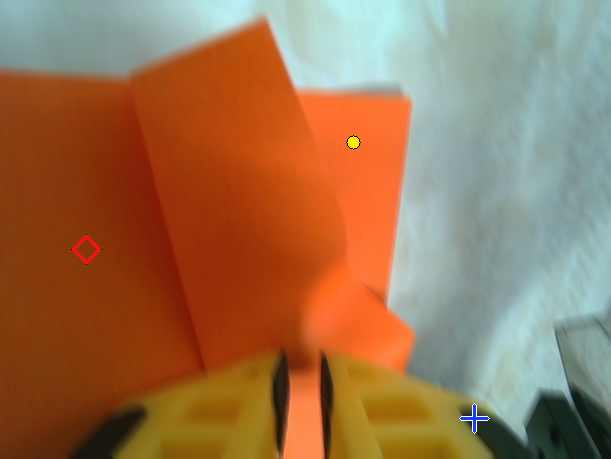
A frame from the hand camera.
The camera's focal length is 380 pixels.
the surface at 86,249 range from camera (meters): 0.06
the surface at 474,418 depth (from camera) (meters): 0.06
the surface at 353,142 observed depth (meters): 0.09
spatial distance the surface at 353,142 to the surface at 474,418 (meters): 0.06
